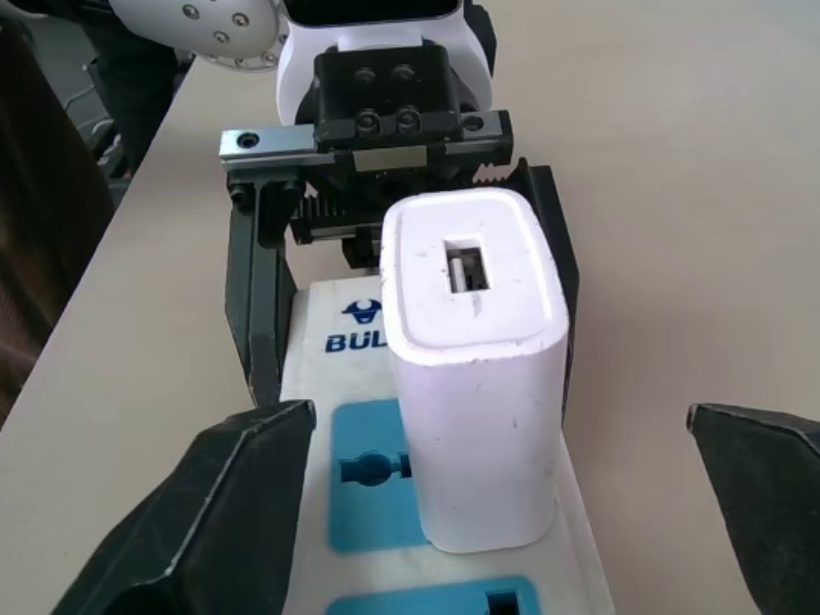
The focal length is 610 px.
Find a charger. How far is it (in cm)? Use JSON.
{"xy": [479, 380], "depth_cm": 8.6}
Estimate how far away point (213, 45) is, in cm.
24.2
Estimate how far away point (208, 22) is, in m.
0.231
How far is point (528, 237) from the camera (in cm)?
10.3
